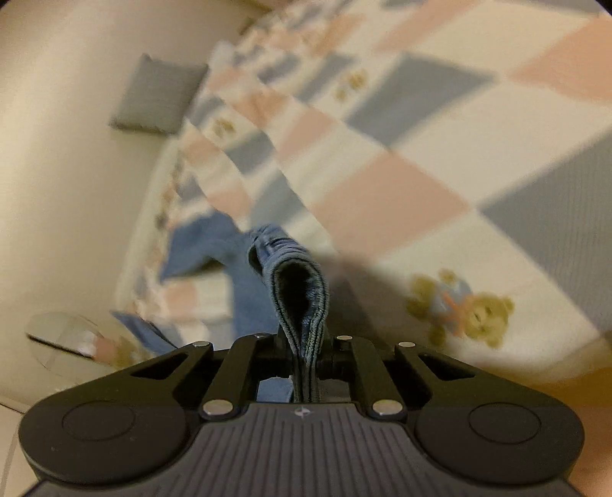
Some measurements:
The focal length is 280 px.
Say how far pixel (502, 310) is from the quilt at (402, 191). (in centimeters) 13.2cm
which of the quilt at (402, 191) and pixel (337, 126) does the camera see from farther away pixel (337, 126)
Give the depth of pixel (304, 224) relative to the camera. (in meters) 0.363m
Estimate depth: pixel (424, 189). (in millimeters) 206mm
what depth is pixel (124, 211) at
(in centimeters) 125.9cm
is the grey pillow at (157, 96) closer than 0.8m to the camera no
